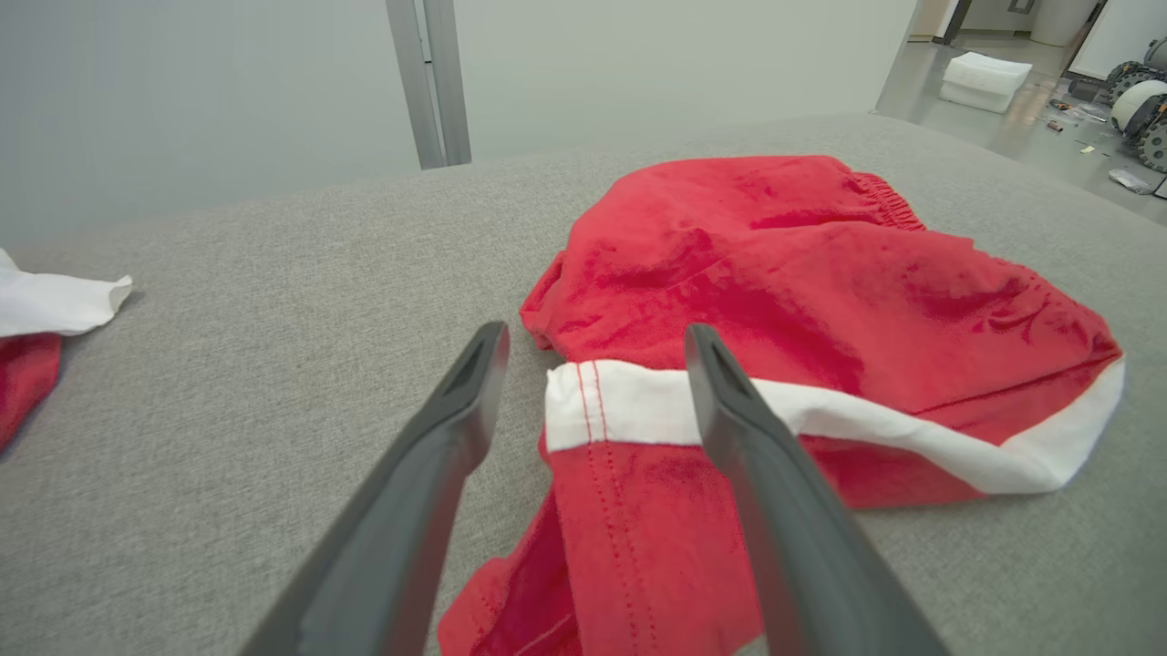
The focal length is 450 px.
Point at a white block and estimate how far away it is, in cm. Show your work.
Position in the image: (986, 81)
Edges: (978, 109), (990, 56)
Apparent size = sqrt((990 - 978)^2 + (109 - 56)^2) = 54 px
Real size: about 24.5 cm
Distance = focal length * real size / apparent size = 450 * 24.5 / 54 = 204.2 cm
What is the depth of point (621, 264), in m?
0.168
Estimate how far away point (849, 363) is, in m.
0.162
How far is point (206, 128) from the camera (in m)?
0.506
